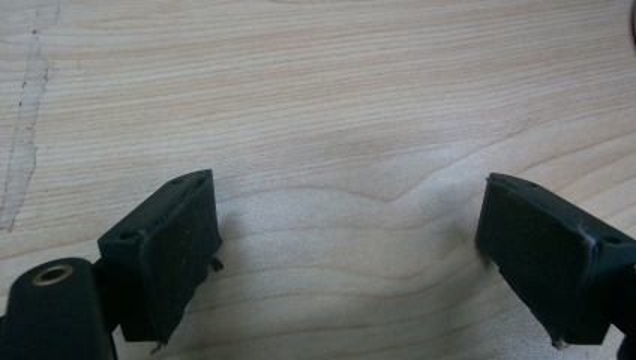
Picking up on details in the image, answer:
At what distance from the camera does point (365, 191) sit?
106mm

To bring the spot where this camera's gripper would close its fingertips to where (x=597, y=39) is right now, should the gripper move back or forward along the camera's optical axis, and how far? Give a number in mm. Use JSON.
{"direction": "forward", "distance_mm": 23}

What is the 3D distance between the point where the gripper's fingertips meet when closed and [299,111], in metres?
0.037

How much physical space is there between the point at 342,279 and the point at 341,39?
96 millimetres

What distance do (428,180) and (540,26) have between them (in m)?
0.096

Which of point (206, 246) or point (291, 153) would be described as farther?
point (291, 153)

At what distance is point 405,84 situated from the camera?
125mm

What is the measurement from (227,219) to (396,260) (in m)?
0.053

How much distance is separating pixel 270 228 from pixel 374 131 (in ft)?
0.163

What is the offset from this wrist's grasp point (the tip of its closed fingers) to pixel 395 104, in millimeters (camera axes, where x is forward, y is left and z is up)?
(7, -19, 36)

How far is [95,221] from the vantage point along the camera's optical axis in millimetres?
95

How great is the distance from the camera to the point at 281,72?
0.415ft

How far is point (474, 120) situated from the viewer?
0.118 metres

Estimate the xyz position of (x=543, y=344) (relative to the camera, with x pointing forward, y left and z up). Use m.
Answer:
(0.083, -0.058, -0.042)

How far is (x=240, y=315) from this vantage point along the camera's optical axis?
9.1 centimetres

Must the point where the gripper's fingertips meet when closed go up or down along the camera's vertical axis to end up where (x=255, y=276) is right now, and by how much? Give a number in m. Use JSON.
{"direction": "down", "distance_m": 0.021}

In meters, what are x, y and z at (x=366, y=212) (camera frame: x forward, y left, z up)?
(0.103, -0.015, -0.010)

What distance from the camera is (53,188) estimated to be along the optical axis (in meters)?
0.105

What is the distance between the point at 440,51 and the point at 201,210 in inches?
4.41

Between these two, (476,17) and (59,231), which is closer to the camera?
(59,231)

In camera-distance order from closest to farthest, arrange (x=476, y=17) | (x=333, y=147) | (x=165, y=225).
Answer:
(x=165, y=225)
(x=333, y=147)
(x=476, y=17)

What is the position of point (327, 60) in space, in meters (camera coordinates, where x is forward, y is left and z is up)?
(0.130, -0.004, 0.048)

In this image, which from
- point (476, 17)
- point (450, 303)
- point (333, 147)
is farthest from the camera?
point (476, 17)

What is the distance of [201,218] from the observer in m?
0.081

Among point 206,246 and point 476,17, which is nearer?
point 206,246

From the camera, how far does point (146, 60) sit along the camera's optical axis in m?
0.128

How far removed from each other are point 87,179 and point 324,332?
0.090m
